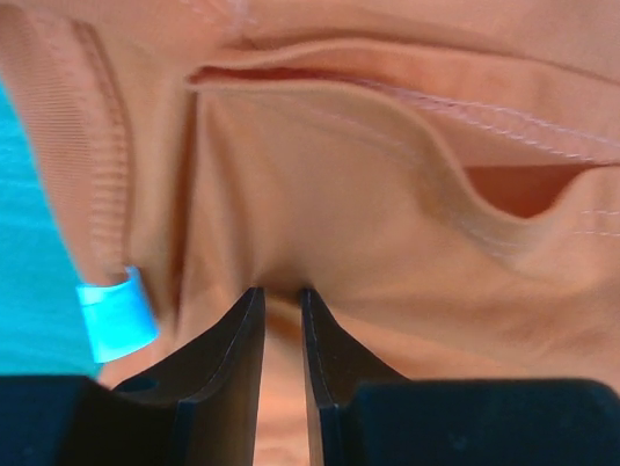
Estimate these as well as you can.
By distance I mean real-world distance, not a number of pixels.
- pixel (307, 225) distance from pixel (568, 190): 7 centimetres
- depth diff pixel (292, 315) - pixel (323, 196): 2 centimetres
- lens-to-pixel (568, 190) distance: 12 centimetres
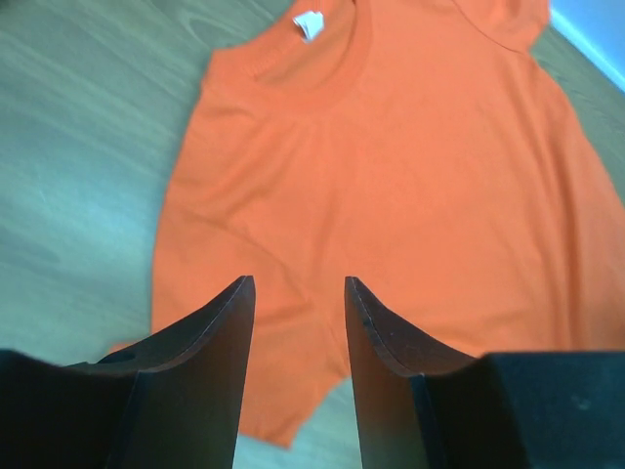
- pixel (399, 96) distance from pixel (396, 234): 14 centimetres
- lens-to-pixel (110, 427) distance: 5 centimetres
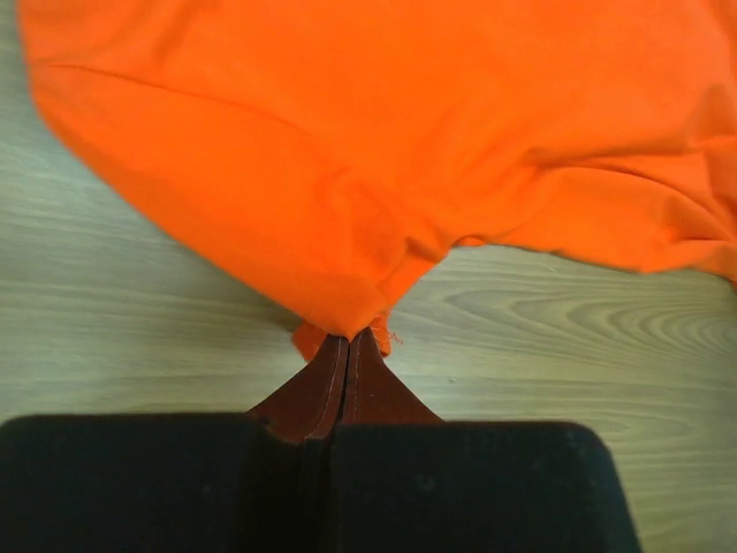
- pixel (303, 46) distance from pixel (650, 72): 23 centimetres
- lens-to-pixel (603, 191) distance: 28 centimetres
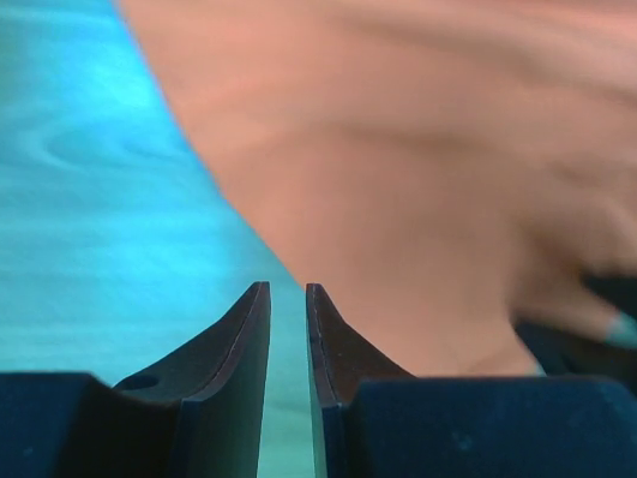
- pixel (47, 245) distance from pixel (616, 365): 24 centimetres
- lens-to-pixel (47, 245) distance: 22 centimetres
